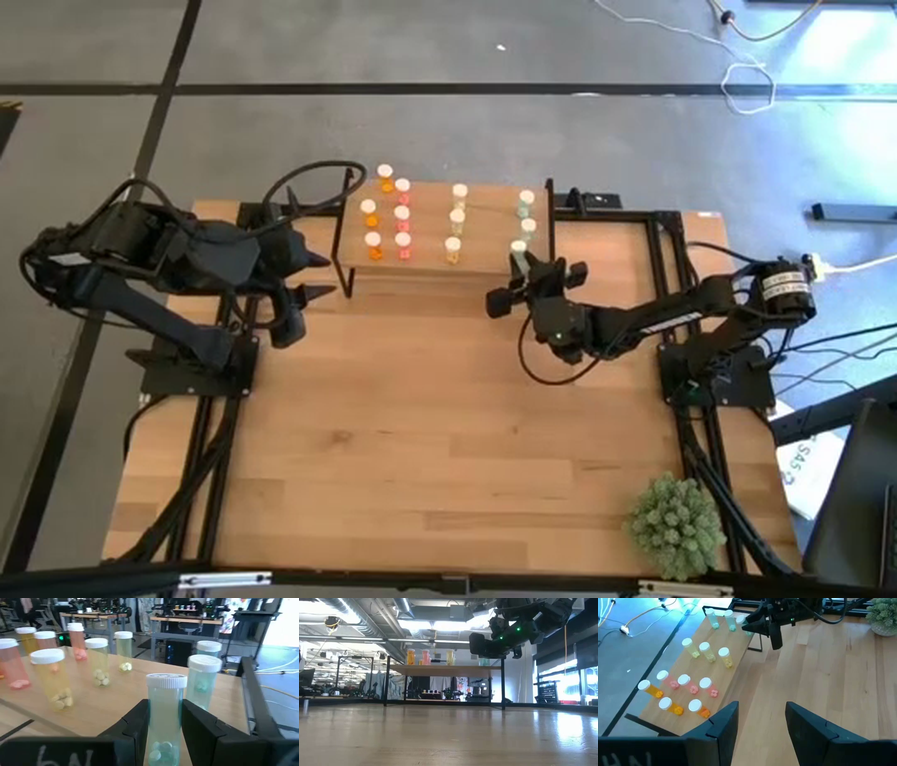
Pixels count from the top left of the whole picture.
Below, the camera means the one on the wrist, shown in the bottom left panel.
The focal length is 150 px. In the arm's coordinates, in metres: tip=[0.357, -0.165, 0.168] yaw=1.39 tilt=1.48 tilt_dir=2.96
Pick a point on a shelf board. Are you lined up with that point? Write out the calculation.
Shelf board: pixel (112, 703)
Going straight down, the gripper lands at: (163, 706)
Error right in the image: about -0.053 m
Error up in the image: about 0.054 m
Image right, in the arm's axes = (cos(yaw), sin(yaw)) = (cos(1.39), sin(1.39)) = (0.180, 0.984)
Image up, in the arm's axes = (-sin(yaw), cos(yaw)) = (-0.984, 0.180)
Move = error right * image right + error up * image up = -0.053 * (0.180, 0.984) + 0.054 * (-0.984, 0.180) = (-0.063, -0.042) m
New position = tip + move = (0.357, -0.165) + (-0.063, -0.042) = (0.294, -0.207) m
Distance to move = sqrt((-0.063)^2 + (-0.042)^2) = 0.076 m
Lined up (within 0.02 m)? 0.076 >= 0.02, so no
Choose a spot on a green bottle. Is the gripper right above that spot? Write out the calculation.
Green bottle: pixel (165, 716)
Going straight down, the gripper lands at: (163, 706)
Error right in the image: about 0.001 m
Error up in the image: about -0.013 m
Image right, in the arm's axes = (cos(yaw), sin(yaw)) = (cos(1.39), sin(1.39)) = (0.180, 0.984)
Image up, in the arm's axes = (-sin(yaw), cos(yaw)) = (-0.984, 0.180)
Move = error right * image right + error up * image up = 0.001 * (0.180, 0.984) + (-0.013) * (-0.984, 0.180) = (0.013, -0.001) m
New position = tip + move = (0.357, -0.165) + (0.013, -0.001) = (0.370, -0.166) m
Distance to move = sqrt(0.013^2 + (-0.001)^2) = 0.013 m
Lined up (within 0.02 m)? 0.013 < 0.02, so yes
